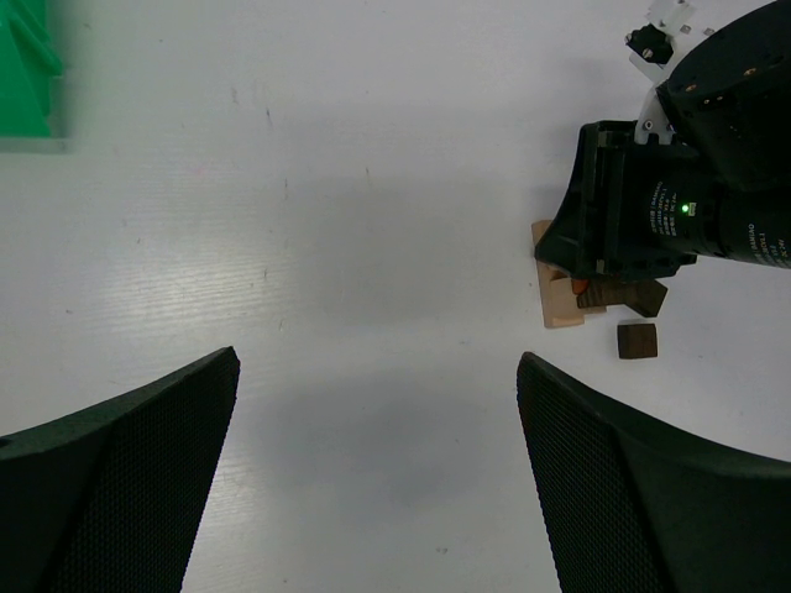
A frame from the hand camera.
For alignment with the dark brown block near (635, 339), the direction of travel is right.
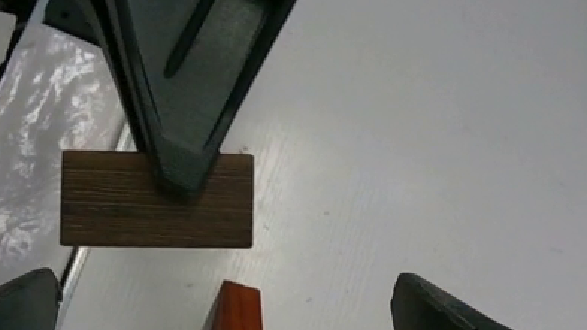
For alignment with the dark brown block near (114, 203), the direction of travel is left.
